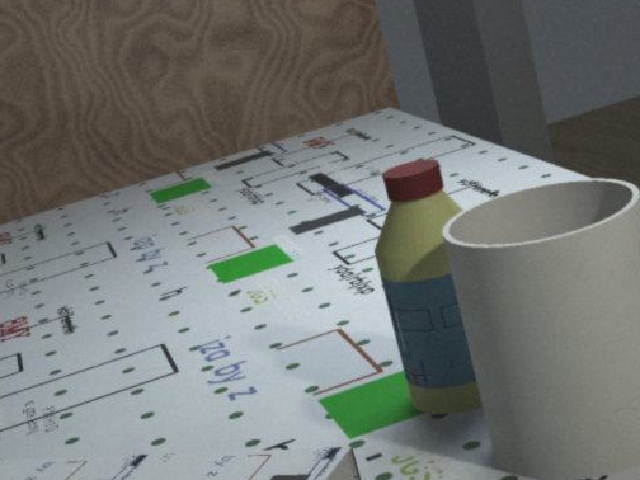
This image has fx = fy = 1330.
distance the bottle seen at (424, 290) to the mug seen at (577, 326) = 12.1cm
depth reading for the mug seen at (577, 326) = 57.6cm
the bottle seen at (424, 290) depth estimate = 68.2cm
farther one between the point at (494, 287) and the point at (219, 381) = the point at (219, 381)
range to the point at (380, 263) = 69.7cm
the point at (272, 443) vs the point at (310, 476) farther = the point at (272, 443)
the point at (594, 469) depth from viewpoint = 59.5cm
